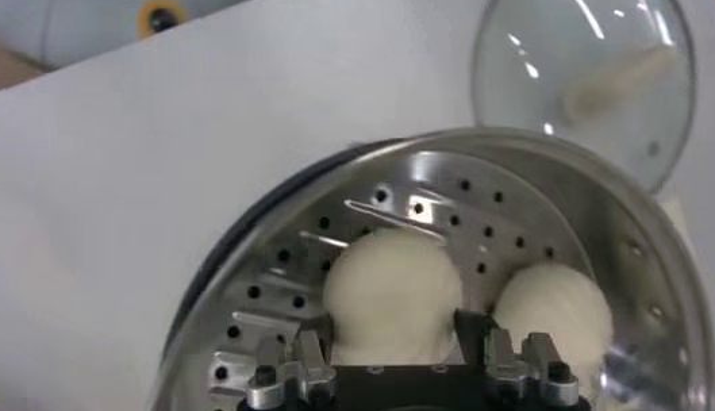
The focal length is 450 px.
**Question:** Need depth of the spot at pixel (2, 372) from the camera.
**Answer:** 33.6 cm

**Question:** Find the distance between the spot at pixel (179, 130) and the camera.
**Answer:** 36.2 cm

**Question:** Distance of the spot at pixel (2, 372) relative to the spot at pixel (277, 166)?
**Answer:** 25.7 cm

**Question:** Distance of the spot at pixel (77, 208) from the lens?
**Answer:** 34.5 cm

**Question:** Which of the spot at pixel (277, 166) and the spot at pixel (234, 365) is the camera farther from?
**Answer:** the spot at pixel (277, 166)

